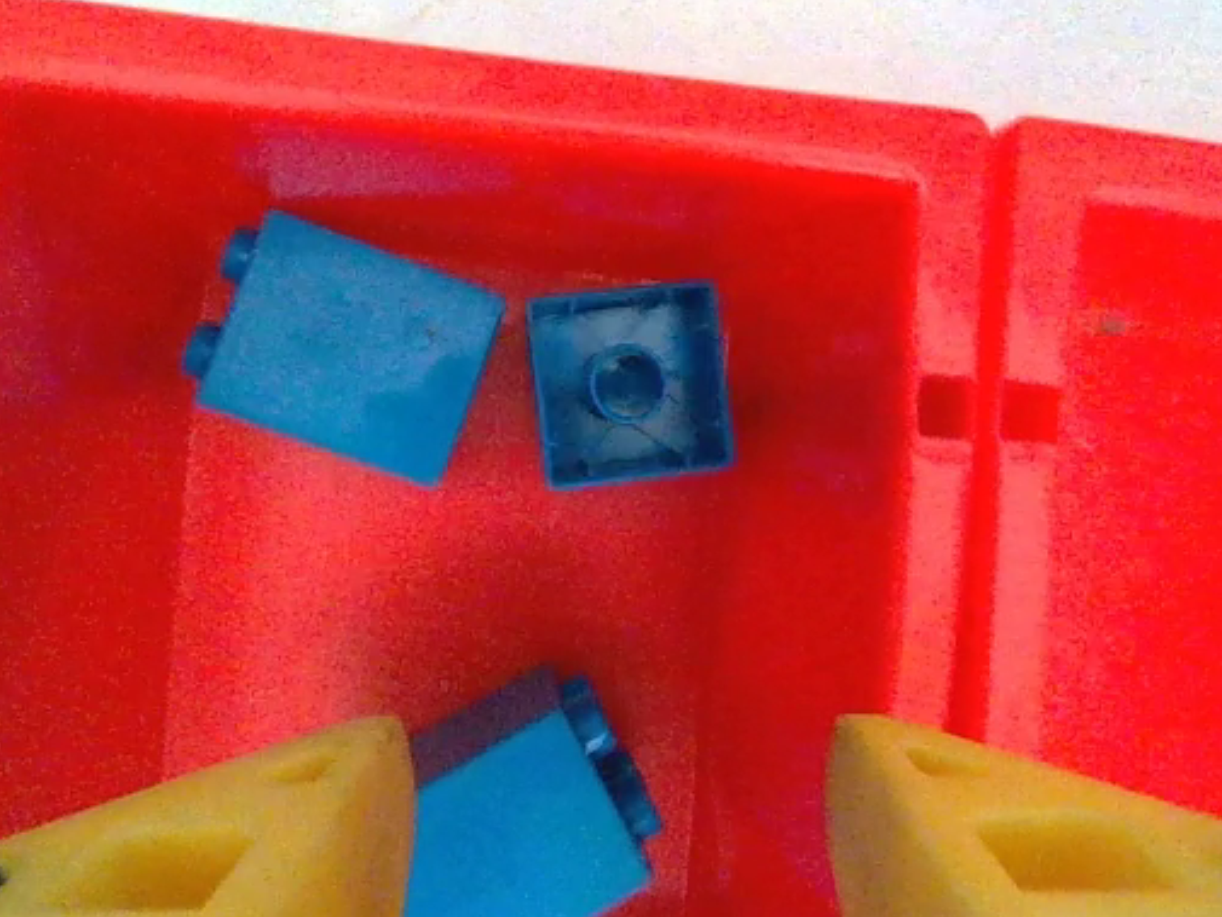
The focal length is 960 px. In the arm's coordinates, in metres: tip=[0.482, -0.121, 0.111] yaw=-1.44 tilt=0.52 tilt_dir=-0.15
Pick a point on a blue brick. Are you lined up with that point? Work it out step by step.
Blue brick: at (352, 352)
Spot straight below the gripper: (548, 624)
Gap right in the image: about -0.031 m
Gap up in the image: about 0.046 m
Image right, in the arm's axes = (cos(yaw), sin(yaw)) = (cos(-1.44), sin(-1.44)) = (0.130, -0.991)
Image up, in the arm's axes = (-sin(yaw), cos(yaw)) = (0.991, 0.130)
Move = gap right * image right + gap up * image up = -0.031 * (0.130, -0.991) + 0.046 * (0.991, 0.130) = (0.042, 0.037) m
Goal = tip + move = (0.482, -0.121) + (0.042, 0.037) = (0.524, -0.084) m
Length of the move = sqrt(0.042^2 + 0.037^2) = 0.056 m
Lined up (within 0.02 m)? 0.056 >= 0.02, so no
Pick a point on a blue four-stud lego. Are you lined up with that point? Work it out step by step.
Blue four-stud lego: at (535, 814)
Spot straight below the gripper: (548, 624)
Gap right in the image: about -0.004 m
Gap up in the image: about -0.024 m
Image right, in the arm's axes = (cos(yaw), sin(yaw)) = (cos(-1.44), sin(-1.44)) = (0.130, -0.991)
Image up, in the arm's axes = (-sin(yaw), cos(yaw)) = (0.991, 0.130)
Move = gap right * image right + gap up * image up = -0.004 * (0.130, -0.991) + (-0.024) * (0.991, 0.130) = (-0.024, 0.001) m
Goal = tip + move = (0.482, -0.121) + (-0.024, 0.001) = (0.458, -0.120) m
Length of the move = sqrt((-0.024)^2 + 0.001^2) = 0.024 m
Lined up (within 0.02 m)? 0.024 >= 0.02, so no
